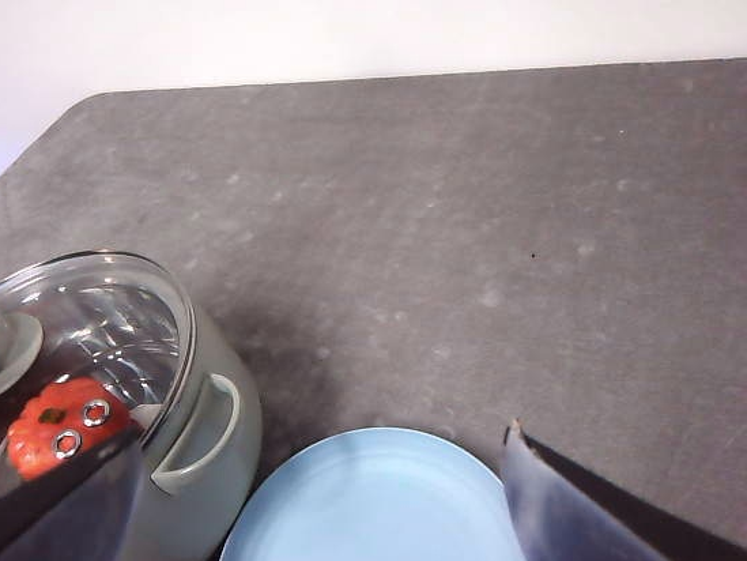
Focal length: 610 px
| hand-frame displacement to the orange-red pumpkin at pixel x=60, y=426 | 170 millimetres left; 135 millimetres down; 235 millimetres forward |
